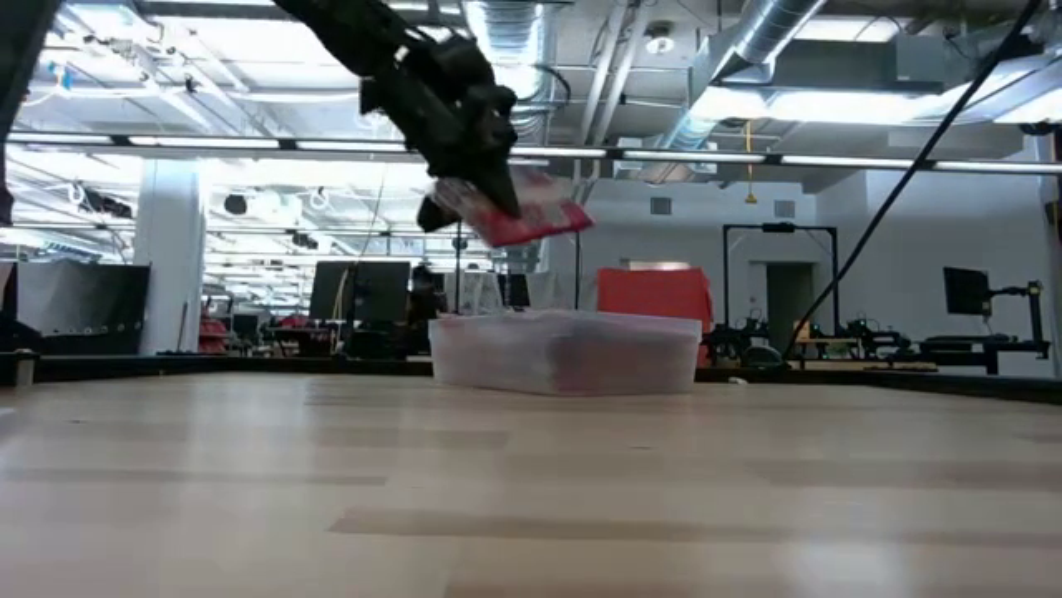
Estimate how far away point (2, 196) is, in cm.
41.0
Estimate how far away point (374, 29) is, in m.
0.539
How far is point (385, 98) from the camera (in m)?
0.569
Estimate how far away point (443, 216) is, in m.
0.632
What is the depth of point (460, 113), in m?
0.507
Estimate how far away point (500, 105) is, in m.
0.545
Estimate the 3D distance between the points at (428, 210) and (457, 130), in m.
0.096
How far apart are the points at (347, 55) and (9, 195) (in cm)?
31.3
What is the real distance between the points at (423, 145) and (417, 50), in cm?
10.2
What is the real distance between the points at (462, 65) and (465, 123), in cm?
13.3
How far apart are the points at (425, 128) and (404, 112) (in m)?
0.032
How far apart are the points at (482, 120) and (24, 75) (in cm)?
36.3
